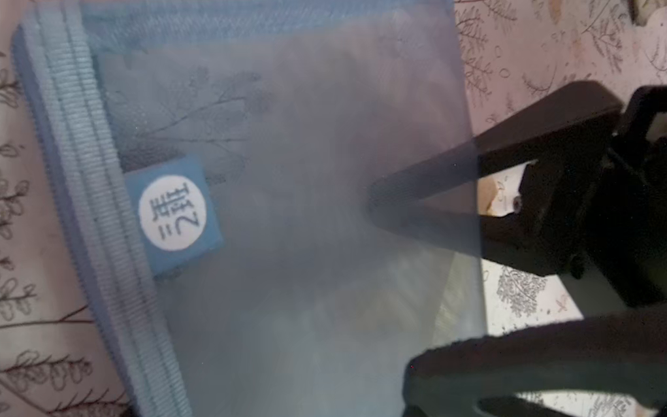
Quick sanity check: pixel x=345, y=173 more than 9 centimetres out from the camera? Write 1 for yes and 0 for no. 1
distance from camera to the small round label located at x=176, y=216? 10.0 centimetres
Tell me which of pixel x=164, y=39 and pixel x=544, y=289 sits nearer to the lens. Pixel x=164, y=39
